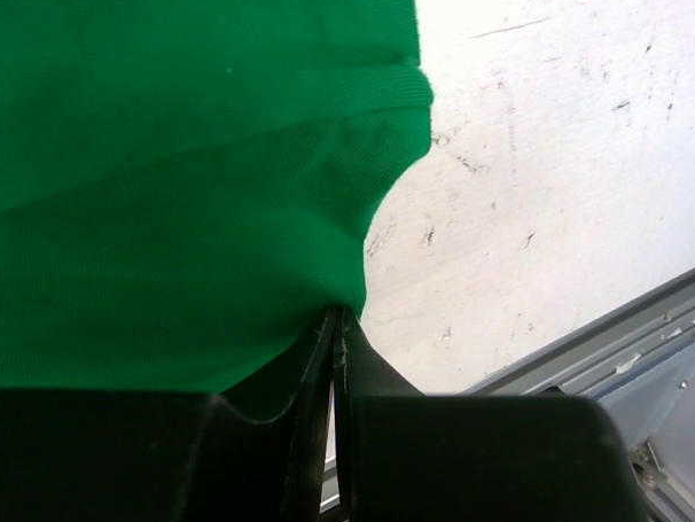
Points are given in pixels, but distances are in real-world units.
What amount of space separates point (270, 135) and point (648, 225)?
194mm

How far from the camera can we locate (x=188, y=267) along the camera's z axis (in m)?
0.124

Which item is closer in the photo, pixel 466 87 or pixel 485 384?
pixel 466 87

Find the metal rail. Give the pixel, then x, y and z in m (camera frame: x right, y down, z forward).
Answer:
[629,332], at (0.185, 0.047, 0.288)

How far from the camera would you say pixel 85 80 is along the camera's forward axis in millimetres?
87

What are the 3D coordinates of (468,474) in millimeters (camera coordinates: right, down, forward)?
(8, 15, 31)

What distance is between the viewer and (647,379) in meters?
0.354

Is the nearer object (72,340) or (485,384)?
(72,340)

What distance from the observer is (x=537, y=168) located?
15.4 cm

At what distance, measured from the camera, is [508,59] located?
123 mm

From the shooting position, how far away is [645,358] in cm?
32.8

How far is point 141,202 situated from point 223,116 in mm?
29

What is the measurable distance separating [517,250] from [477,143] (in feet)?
0.191

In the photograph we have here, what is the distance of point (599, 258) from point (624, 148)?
5.9cm

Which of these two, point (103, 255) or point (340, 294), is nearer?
point (103, 255)

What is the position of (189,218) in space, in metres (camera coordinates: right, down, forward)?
(-0.040, -0.011, 0.116)

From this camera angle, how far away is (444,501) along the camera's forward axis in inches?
1.17

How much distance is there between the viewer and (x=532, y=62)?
0.420 ft
